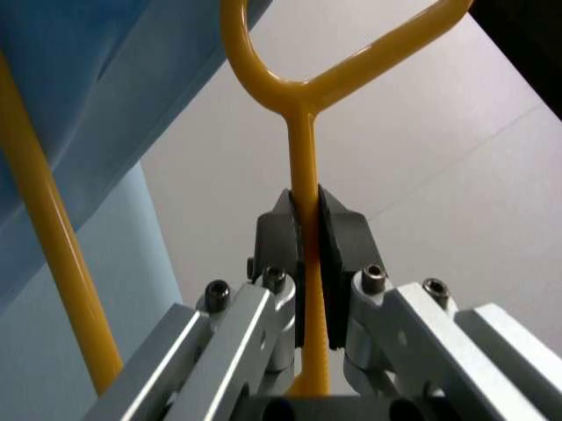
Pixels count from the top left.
In this image, the depth of the point at 120,290 is roughly 21.3 inches.
Between the point at 312,276 and the point at 133,295, the lens is nearest to the point at 312,276.
The distance between the lens and the point at 299,102 is 4.7 inches.
The estimated distance from the point at 270,263 to the point at 108,296 is 21.6 inches.
The distance from the camera to the point at 108,296 comes out to 21.0 inches.
From the viewpoint of this photo, the point at 270,263 is 3.8 inches away.
